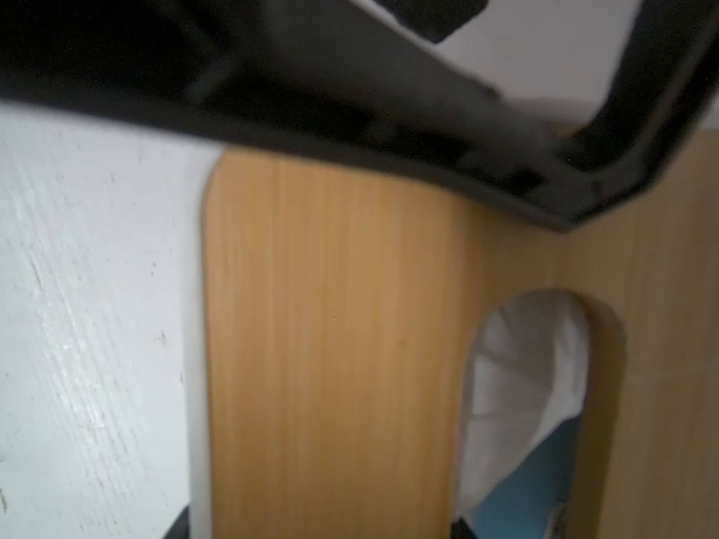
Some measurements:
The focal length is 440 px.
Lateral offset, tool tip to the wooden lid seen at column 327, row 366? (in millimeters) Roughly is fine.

right: 2

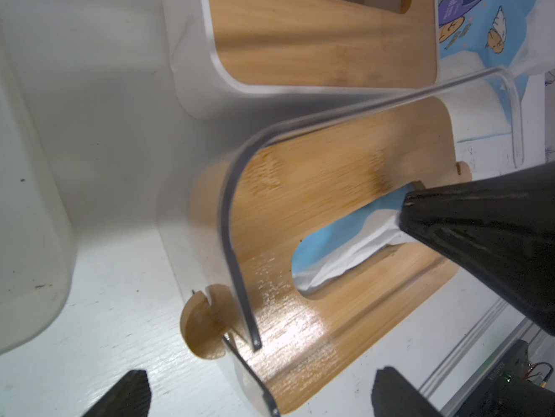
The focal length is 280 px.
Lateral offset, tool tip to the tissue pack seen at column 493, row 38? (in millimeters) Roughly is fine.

right: 187

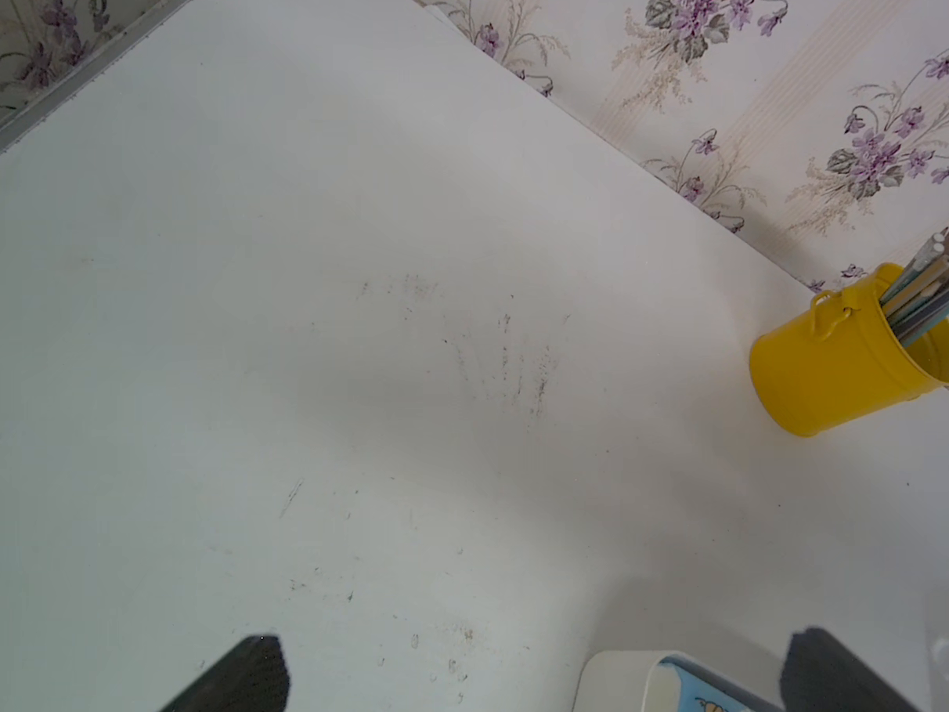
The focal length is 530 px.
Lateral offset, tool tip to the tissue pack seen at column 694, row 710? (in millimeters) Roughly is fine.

right: 70

